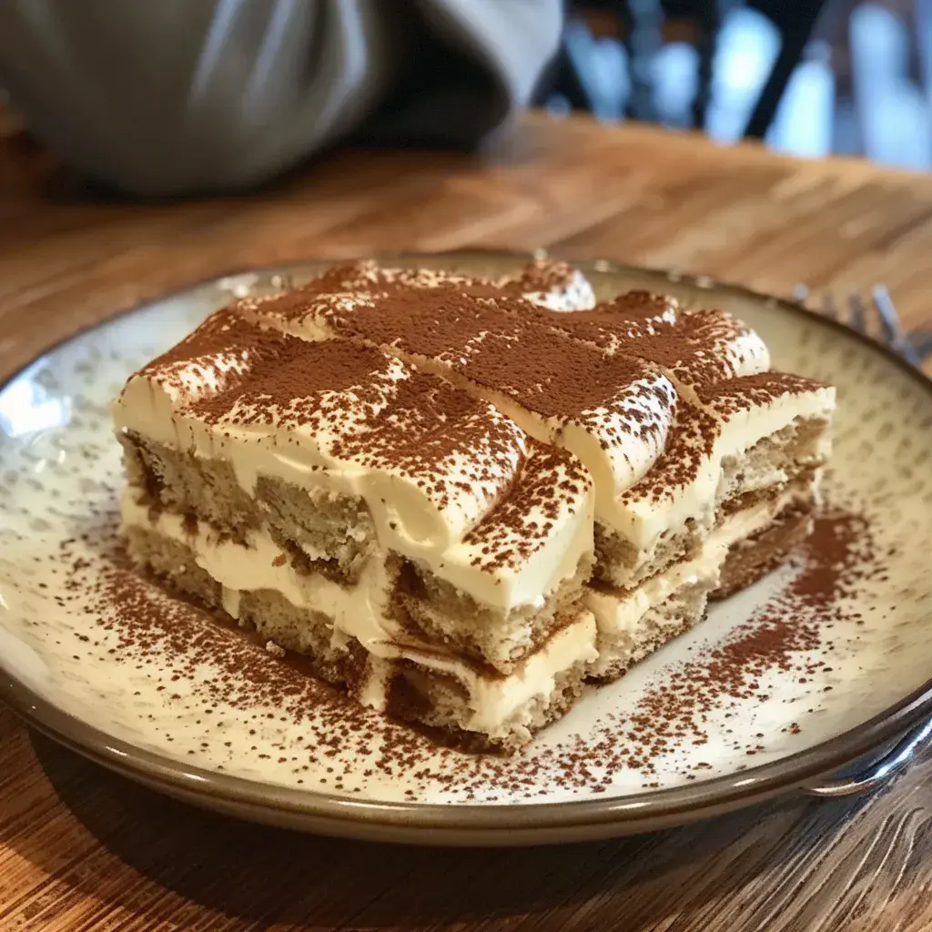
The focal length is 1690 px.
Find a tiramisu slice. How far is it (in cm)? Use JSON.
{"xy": [467, 480], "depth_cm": 25.8}
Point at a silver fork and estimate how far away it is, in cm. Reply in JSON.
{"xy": [861, 318], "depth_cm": 38.1}
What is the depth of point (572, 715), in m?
0.27
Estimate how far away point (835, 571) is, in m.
0.30
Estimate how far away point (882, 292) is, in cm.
39.4
